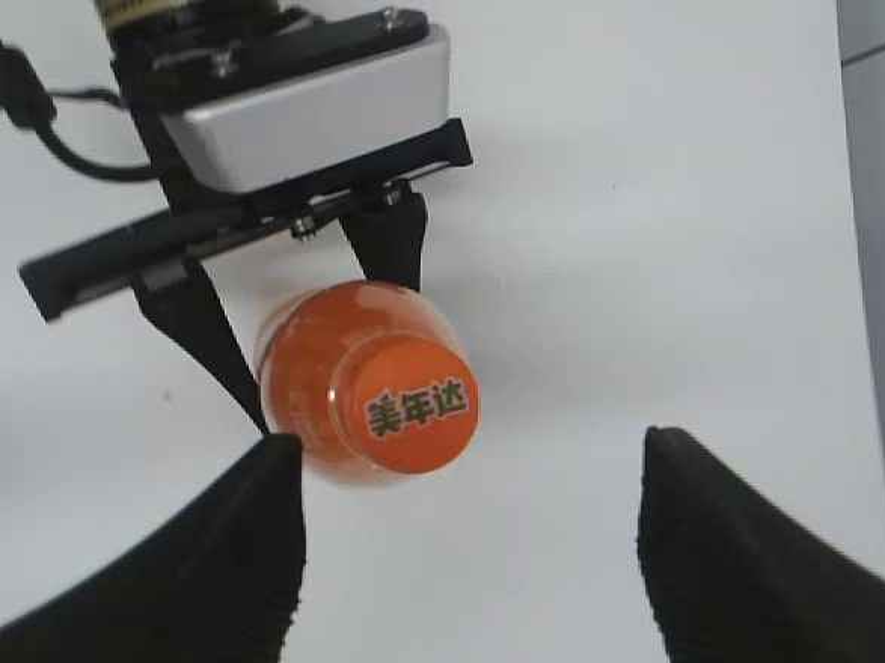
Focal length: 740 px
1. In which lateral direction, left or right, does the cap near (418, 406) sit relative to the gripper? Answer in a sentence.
The cap near (418, 406) is positioned to the gripper's left.
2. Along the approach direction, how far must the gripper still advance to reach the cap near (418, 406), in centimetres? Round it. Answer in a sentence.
The remaining forward travel before the fingers are even with the cap near (418, 406) is 4 cm.
